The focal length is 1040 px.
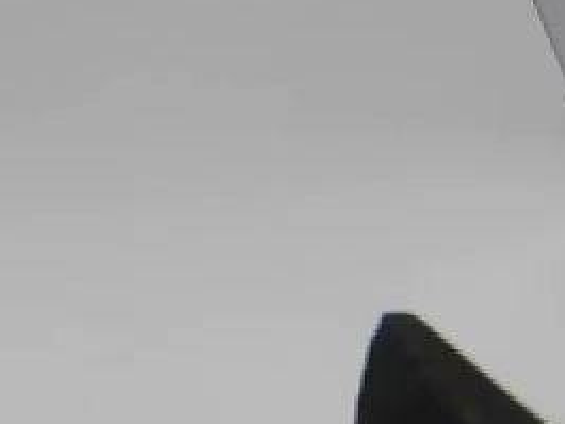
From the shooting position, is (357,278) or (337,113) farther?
(337,113)

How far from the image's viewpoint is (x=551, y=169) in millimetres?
431

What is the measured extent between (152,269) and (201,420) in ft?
0.194

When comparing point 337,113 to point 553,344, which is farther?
point 337,113

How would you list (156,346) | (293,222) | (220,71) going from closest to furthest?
1. (156,346)
2. (293,222)
3. (220,71)

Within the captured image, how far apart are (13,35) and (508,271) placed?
0.218 metres

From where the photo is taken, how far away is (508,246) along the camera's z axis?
1.339 feet

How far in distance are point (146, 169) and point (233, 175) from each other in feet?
0.112

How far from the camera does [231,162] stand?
409 mm

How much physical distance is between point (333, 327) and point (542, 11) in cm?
18.3

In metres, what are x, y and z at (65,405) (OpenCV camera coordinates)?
(-0.073, 0.065, 0.347)

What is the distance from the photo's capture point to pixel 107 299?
14.57 inches

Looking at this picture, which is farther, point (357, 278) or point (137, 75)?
point (137, 75)

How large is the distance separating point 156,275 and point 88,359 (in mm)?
41

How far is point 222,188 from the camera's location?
1.320 feet

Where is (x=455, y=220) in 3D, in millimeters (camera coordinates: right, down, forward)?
(65, 3, 410)

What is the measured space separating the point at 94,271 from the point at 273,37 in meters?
0.136

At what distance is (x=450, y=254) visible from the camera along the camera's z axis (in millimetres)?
402

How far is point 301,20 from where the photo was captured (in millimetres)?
453

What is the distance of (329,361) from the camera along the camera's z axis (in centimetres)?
37.2

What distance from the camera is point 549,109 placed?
0.447 m

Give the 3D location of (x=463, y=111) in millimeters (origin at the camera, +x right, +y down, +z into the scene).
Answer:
(73, -41, 439)

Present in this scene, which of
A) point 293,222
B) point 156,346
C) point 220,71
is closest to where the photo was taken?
point 156,346
